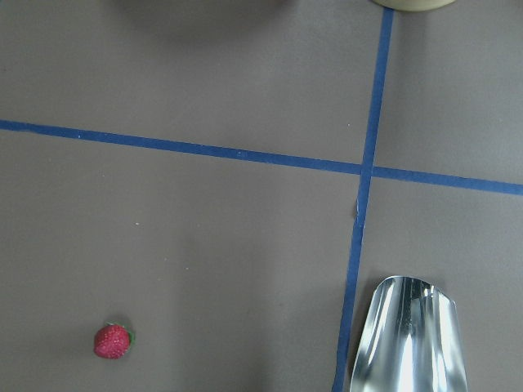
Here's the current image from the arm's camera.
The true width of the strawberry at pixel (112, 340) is 3.3 centimetres.
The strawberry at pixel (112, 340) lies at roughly 34.6 centimetres from the camera.
